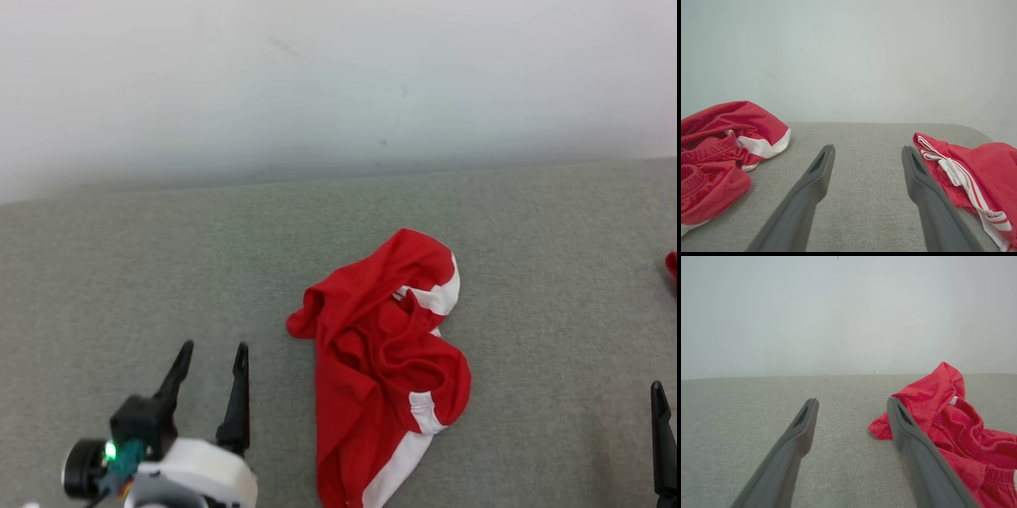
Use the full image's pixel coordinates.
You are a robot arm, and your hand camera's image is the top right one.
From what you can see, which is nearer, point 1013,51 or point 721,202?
point 721,202

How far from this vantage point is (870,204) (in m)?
0.21

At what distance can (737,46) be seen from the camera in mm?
561

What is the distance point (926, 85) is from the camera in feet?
1.83

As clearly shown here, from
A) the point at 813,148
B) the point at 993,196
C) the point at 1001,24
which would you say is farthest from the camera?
the point at 1001,24

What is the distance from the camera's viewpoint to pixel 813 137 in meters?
0.35

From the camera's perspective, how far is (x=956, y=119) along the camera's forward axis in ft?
1.97

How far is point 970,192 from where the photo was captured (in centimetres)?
18.9

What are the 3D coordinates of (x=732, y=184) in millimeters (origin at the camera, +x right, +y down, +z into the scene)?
(-128, 65, 203)

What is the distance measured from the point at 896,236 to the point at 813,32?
549mm

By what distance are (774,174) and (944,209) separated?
24.6 cm

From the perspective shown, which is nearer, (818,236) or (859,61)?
(818,236)

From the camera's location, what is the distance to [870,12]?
0.49 m

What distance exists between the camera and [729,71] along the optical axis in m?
0.60

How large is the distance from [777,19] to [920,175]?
603 millimetres

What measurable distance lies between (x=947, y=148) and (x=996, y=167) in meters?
0.07

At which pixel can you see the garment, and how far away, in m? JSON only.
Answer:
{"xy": [706, 154], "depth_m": 0.230}

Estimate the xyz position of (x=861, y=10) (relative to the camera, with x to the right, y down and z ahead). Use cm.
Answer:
(3.7, -33.1, 49.1)
